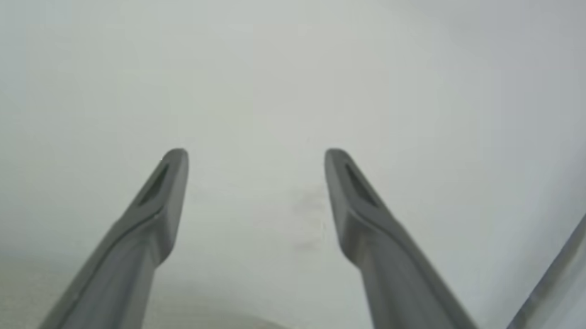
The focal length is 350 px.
**Question:** What depth would a depth sensor at the camera report for pixel (519, 36), in m?
**Answer:** 0.536

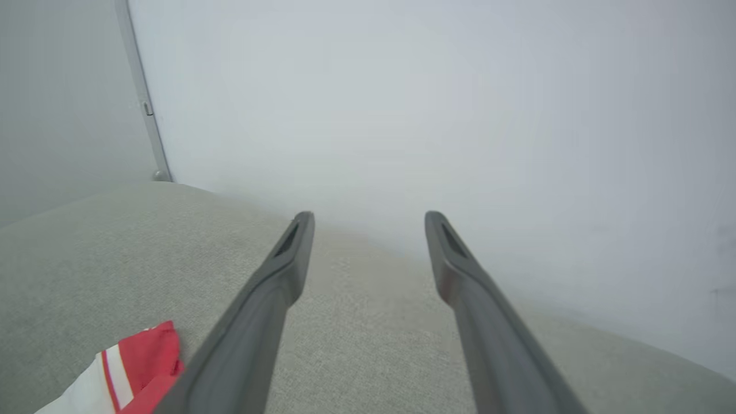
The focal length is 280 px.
**Question:** What depth would a depth sensor at the camera report for the garment at pixel (143, 354), in m?
**Answer:** 0.238

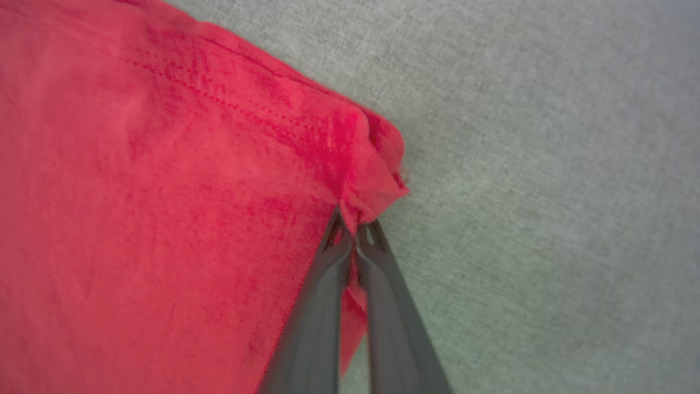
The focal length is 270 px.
**Question:** What depth would a depth sensor at the camera report for pixel (413, 75), in m?
**Answer:** 0.111

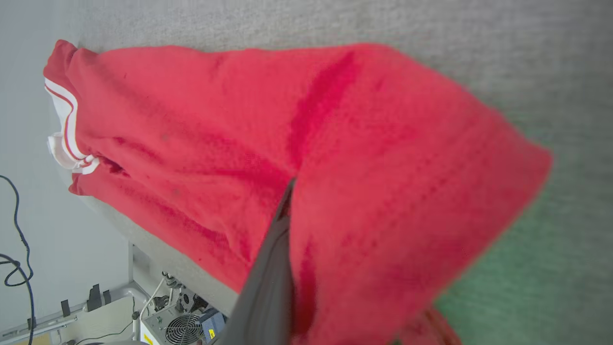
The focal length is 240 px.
**Question:** What depth would a depth sensor at the camera report for pixel (165, 65), in m?
**Answer:** 0.154

